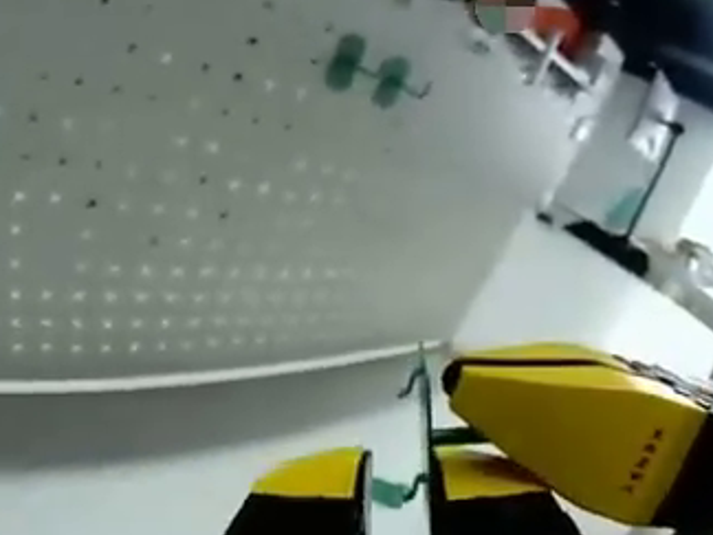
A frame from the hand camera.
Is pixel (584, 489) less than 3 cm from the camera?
No.
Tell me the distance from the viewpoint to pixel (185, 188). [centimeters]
About 31.2 cm from the camera.
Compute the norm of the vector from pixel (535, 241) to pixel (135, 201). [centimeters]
I get 150.0 cm.
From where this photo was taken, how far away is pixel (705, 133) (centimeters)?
About 408.1 cm.
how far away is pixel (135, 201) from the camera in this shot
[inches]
Around 11.6 in.
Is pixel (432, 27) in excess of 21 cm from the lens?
Yes.
